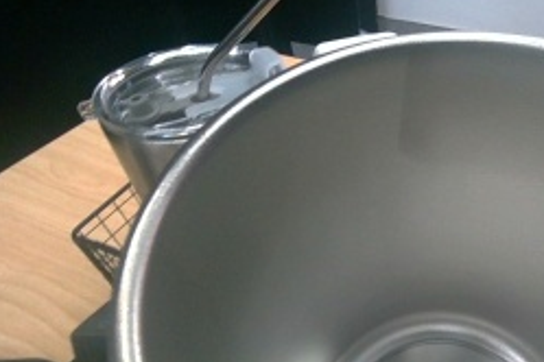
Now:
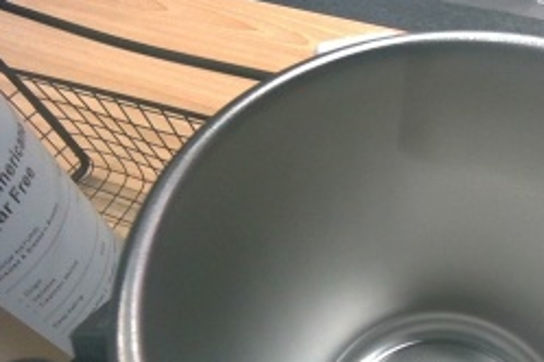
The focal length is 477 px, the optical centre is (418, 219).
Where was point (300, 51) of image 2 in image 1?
hidden
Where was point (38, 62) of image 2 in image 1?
hidden
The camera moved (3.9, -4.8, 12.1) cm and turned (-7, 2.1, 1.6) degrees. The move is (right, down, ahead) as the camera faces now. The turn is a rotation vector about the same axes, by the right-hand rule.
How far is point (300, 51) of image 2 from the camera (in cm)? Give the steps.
In image 1: hidden, so can't triangulate
Depth by eye ≈ 36.8 cm
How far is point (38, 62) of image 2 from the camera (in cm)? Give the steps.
In image 1: hidden, so can't triangulate
Depth by eye ≈ 36.9 cm
